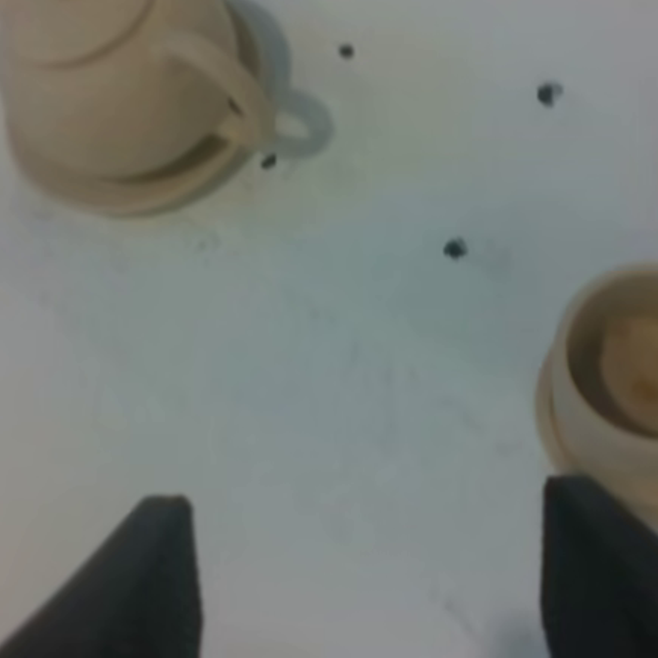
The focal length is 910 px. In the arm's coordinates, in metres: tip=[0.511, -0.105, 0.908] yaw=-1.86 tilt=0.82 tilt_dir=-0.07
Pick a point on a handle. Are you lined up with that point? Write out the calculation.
Handle: at (226, 83)
Going straight down, the gripper lands at: (474, 624)
Error right in the picture ≈ -0.065 m
Error up in the picture ≈ 0.169 m
Picture right, in the arm's axes = (cos(yaw), sin(yaw)) = (cos(-1.86), sin(-1.86)) = (-0.285, -0.958)
Picture up, in the arm's axes = (-sin(yaw), cos(yaw)) = (0.958, -0.285)
Move = error right · picture right + error up · picture up = -0.065 · (-0.285, -0.958) + 0.169 · (0.958, -0.285) = (0.180, 0.014) m
Goal = tip + move = (0.511, -0.105) + (0.180, 0.014) = (0.691, -0.091) m
Length of the move = √(0.180² + 0.014²) = 0.181 m
Lined up (within 0.02 m)? 0.181 ≥ 0.02, so no
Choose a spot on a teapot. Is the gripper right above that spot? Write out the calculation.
Teapot: at (99, 59)
Going straight down, the gripper lands at: (474, 624)
Error right in the picture ≈ -0.106 m
Error up in the picture ≈ 0.176 m
Picture right, in the arm's axes = (cos(yaw), sin(yaw)) = (cos(-1.86), sin(-1.86)) = (-0.285, -0.958)
Picture up, in the arm's axes = (-sin(yaw), cos(yaw)) = (0.958, -0.285)
Move = error right · picture right + error up · picture up = -0.106 · (-0.285, -0.958) + 0.176 · (0.958, -0.285) = (0.199, 0.051) m
Goal = tip + move = (0.511, -0.105) + (0.199, 0.051) = (0.710, -0.054) m
Length of the move = √(0.199² + 0.051²) = 0.205 m
Lined up (within 0.02 m)? 0.205 ≥ 0.02, so no
